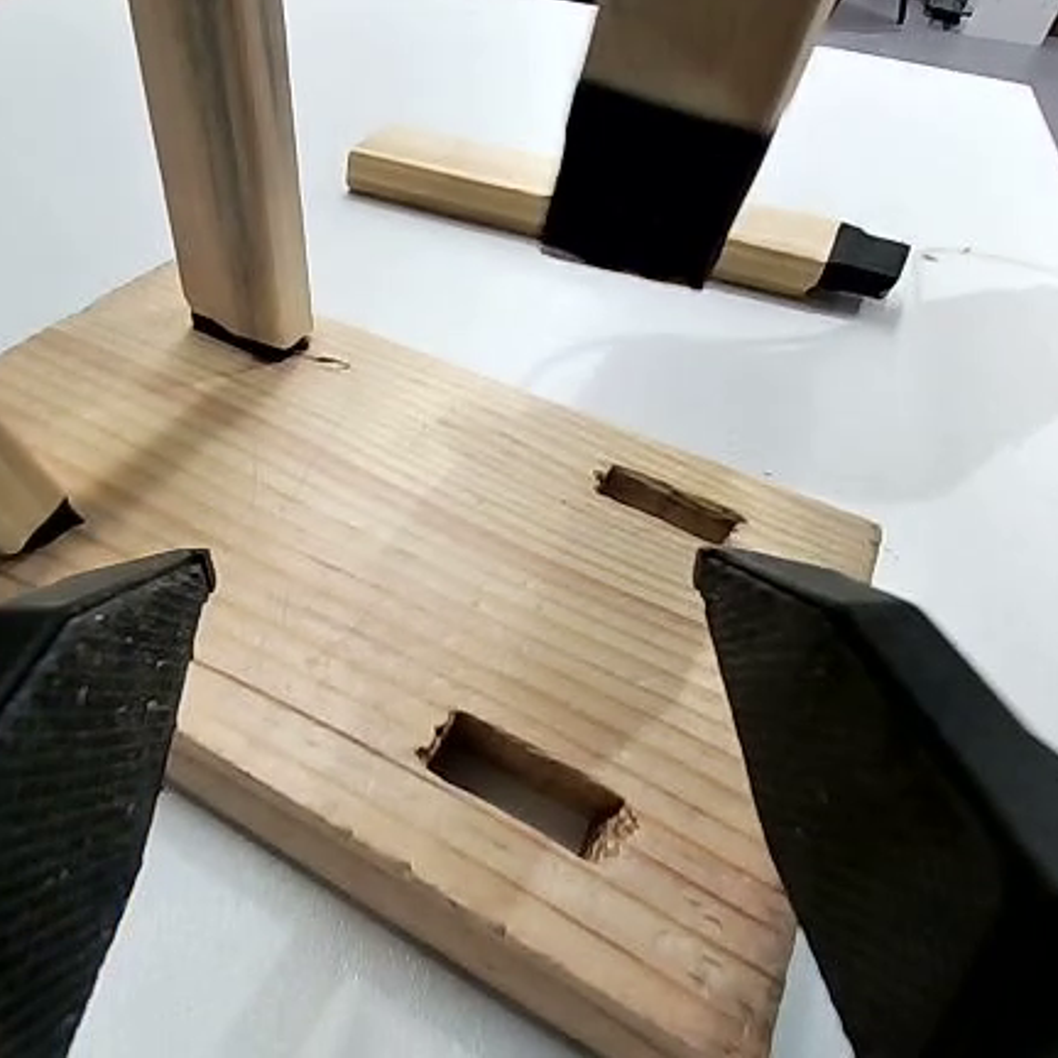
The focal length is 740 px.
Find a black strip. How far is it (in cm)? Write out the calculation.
Location: (868, 263)
Opposite edges: (832, 256), (896, 279)
Span in pixels = sqrt((896 - 832)^2 + (279 - 256)^2) = 68 px
Real span ≈ 2.6 cm
Distance = focal length * real span / span in pixels = 740 * 2.6 / 68 = 28.3 cm
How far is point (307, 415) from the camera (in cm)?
21.3
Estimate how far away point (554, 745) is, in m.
0.149
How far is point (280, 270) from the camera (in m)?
0.209
